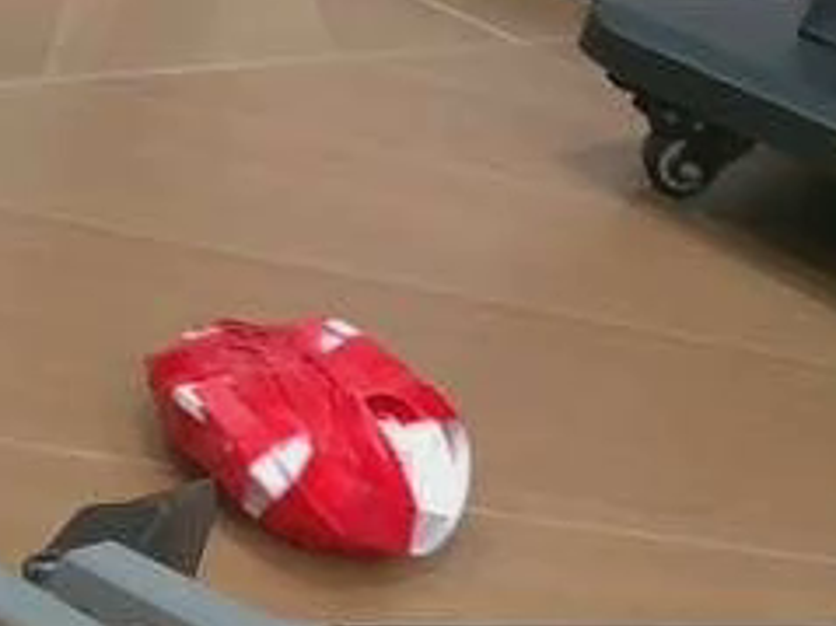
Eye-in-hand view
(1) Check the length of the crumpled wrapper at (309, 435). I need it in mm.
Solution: ~84 mm
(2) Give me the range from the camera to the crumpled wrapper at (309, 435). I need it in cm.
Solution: ~32.2 cm
